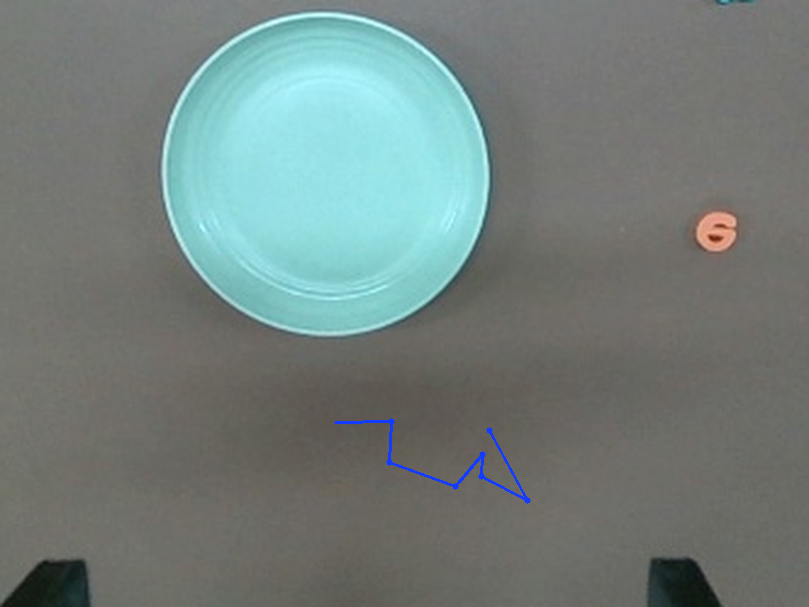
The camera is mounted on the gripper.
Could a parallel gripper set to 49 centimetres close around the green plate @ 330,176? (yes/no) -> yes
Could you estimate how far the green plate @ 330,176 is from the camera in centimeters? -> 58.9 centimetres
